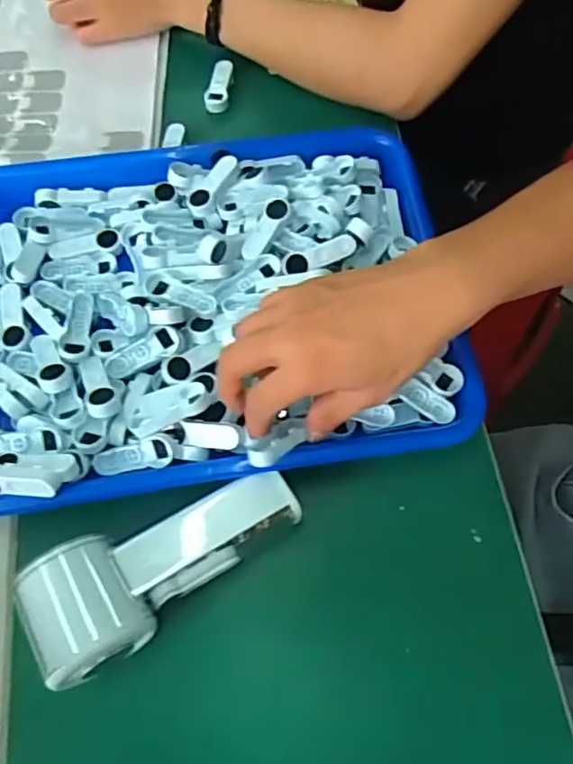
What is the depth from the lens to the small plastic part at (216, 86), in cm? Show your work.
Edge pixels: (223, 59), (213, 114)
Physical span parallel to the image plane ≈ 4.7 cm
Apparent span = √((223 - 213)² + (114 - 59)²) = 56 px
Focal length ≈ 590 px
Distance = focal length · physical span / apparent span = 590 · 4.7 / 56 = 49.5 cm
